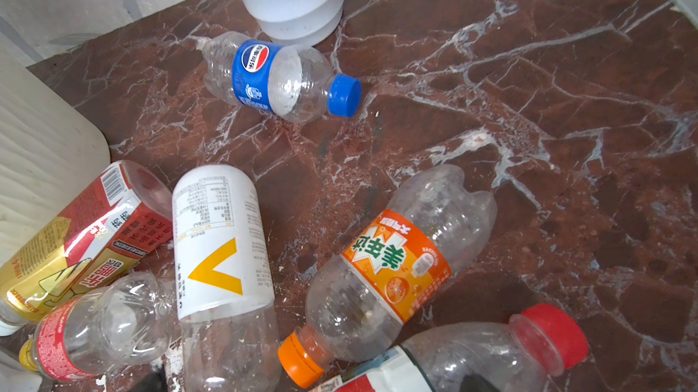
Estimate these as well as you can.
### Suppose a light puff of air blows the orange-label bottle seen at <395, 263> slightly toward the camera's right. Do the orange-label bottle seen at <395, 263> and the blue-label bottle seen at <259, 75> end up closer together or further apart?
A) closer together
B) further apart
B) further apart

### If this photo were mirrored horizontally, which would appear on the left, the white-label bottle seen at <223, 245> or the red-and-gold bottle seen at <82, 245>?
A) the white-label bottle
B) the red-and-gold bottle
A) the white-label bottle

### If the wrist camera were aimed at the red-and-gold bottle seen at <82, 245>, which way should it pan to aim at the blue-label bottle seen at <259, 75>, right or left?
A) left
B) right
B) right

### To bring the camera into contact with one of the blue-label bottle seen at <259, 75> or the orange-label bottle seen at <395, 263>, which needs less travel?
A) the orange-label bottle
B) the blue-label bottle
A) the orange-label bottle

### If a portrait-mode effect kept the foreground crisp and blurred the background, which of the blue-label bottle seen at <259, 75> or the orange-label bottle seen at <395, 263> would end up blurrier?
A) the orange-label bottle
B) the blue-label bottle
B) the blue-label bottle

